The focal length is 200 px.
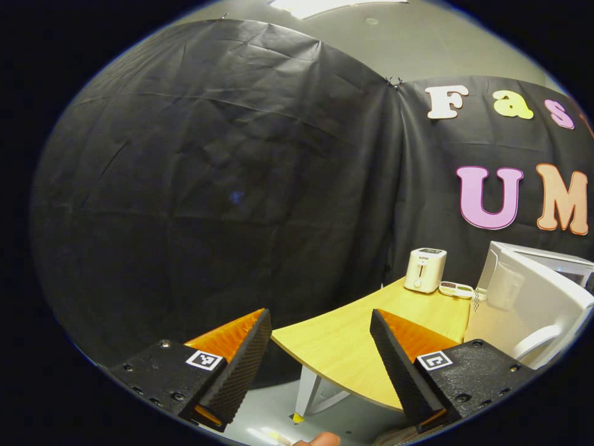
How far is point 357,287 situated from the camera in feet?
2.522

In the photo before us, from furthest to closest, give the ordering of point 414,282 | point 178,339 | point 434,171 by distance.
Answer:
point 434,171, point 414,282, point 178,339

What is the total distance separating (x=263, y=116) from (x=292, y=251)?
0.452 meters

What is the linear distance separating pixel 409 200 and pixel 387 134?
1.264ft

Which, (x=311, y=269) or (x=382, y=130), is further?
(x=382, y=130)

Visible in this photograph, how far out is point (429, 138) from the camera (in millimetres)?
735

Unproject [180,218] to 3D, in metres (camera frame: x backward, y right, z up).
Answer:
(-0.405, -0.272, 0.012)

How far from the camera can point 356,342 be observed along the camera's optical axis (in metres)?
0.310

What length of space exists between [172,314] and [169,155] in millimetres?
446

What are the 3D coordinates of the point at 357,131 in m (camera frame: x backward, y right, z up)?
(-0.679, 0.231, 0.414)

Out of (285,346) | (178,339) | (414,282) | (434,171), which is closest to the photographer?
(285,346)

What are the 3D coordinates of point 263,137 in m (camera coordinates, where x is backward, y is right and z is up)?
(-0.491, -0.096, 0.265)

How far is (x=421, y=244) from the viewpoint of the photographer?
77.0 centimetres

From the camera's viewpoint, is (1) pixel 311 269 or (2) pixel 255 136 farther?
(1) pixel 311 269

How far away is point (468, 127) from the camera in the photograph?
1.773 feet

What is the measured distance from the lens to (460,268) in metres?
0.604

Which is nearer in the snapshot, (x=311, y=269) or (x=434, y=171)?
(x=311, y=269)

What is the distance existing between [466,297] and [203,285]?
0.835 metres

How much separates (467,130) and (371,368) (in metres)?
1.055

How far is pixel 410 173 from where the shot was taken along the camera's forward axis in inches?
31.99

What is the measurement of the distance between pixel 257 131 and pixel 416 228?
0.801 m

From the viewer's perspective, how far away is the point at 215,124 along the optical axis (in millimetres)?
419

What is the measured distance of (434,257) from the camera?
1.722ft
